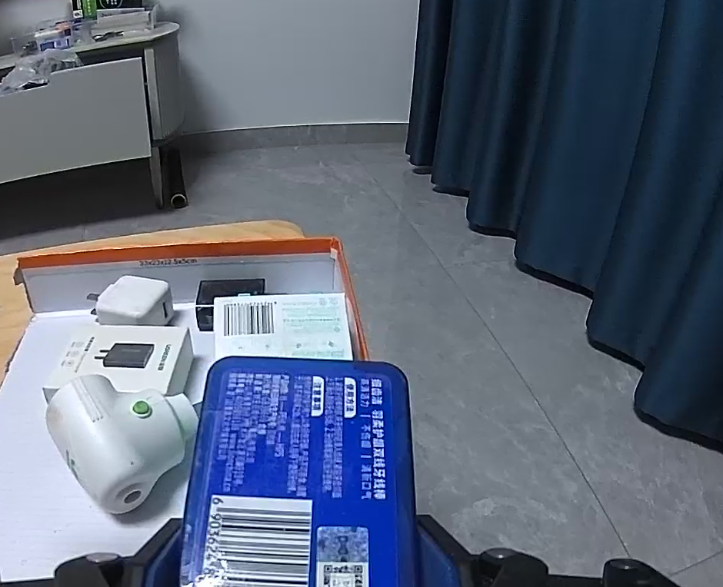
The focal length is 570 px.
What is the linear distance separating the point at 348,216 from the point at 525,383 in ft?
2.063

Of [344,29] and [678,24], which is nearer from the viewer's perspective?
[678,24]

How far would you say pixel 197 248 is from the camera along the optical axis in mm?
363

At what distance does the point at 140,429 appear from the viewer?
0.770ft

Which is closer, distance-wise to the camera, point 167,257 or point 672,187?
point 167,257

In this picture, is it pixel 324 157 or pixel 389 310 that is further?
pixel 324 157

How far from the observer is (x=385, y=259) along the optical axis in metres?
1.205

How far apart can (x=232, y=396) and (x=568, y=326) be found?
3.359 feet

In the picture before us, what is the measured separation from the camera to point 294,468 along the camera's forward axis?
0.123 meters

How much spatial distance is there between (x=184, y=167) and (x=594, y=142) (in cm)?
107.9

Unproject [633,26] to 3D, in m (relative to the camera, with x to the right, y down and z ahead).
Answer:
(0.473, -0.480, 0.842)

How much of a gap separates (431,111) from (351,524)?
4.952 ft

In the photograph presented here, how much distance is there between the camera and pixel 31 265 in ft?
1.139

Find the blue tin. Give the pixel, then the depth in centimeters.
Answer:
(298, 508), 11.6 centimeters

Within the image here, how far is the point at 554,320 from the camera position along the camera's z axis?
1.073 metres

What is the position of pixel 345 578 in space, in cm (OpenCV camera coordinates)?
(-0.2, 5.7, 10.5)

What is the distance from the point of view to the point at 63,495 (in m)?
0.245

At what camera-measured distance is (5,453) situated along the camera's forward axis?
0.262m
